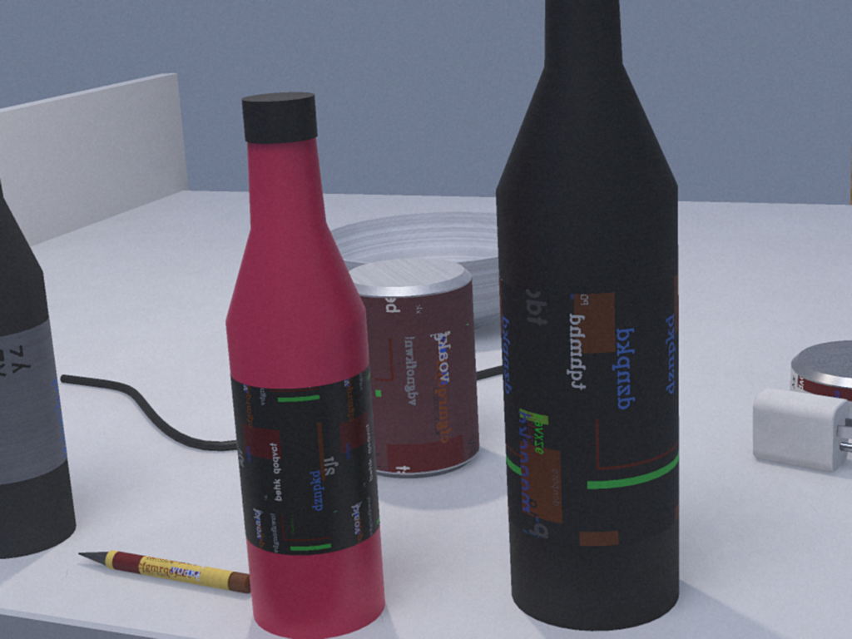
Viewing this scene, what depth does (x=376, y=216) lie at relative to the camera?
1.484 m

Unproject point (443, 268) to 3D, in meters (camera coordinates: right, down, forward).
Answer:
(0.010, -0.029, 0.784)

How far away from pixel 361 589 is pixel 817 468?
28.3 cm

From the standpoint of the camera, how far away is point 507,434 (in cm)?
61.0

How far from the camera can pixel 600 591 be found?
0.597m

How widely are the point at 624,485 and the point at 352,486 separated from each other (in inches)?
4.52

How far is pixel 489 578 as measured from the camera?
2.150 ft

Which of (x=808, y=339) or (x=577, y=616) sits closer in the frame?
(x=577, y=616)

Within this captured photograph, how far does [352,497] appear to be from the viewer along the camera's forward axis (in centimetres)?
59.8

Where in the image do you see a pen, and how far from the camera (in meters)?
(172,570), 0.666 meters

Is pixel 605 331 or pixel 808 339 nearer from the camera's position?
pixel 605 331

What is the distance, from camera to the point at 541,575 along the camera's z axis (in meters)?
0.606

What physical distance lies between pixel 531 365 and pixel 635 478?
6.5cm

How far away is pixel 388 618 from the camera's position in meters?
0.623

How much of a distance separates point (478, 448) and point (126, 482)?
20.1cm

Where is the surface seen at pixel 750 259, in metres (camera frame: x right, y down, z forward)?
(0.282, -0.053, 1.220)

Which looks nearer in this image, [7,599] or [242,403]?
[242,403]

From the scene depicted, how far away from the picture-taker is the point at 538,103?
1.864 ft

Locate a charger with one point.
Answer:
(801, 428)
